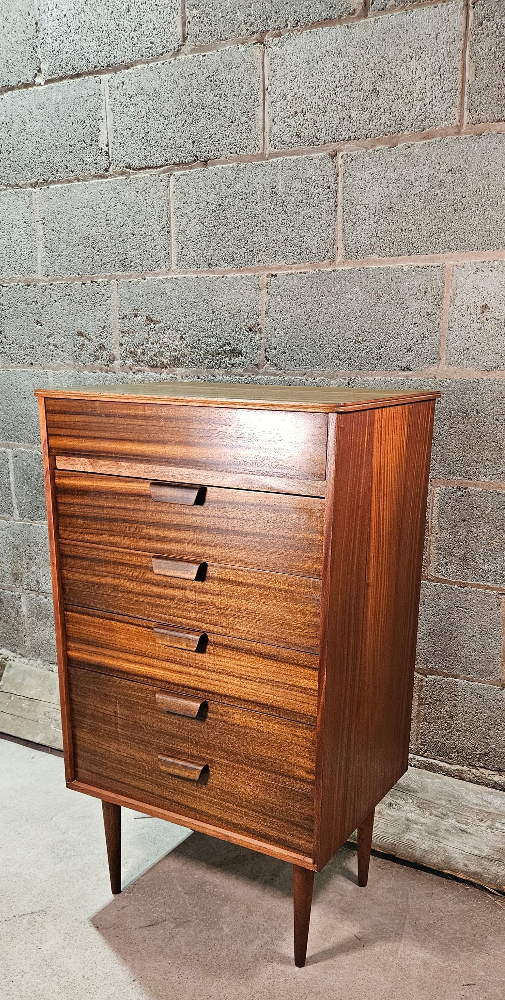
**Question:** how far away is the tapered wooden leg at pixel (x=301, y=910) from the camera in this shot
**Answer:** 1905 millimeters, roughly.

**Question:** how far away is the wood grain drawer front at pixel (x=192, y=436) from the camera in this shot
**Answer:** 1803 millimeters, roughly.

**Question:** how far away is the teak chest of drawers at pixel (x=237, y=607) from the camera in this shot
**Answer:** 1826 millimeters, roughly.

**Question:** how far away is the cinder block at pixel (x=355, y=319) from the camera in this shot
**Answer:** 2240 millimeters, roughly.

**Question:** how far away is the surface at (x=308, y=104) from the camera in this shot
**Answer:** 2206 millimeters, roughly.

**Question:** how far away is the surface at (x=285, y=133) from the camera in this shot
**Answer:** 2251 millimeters, roughly.

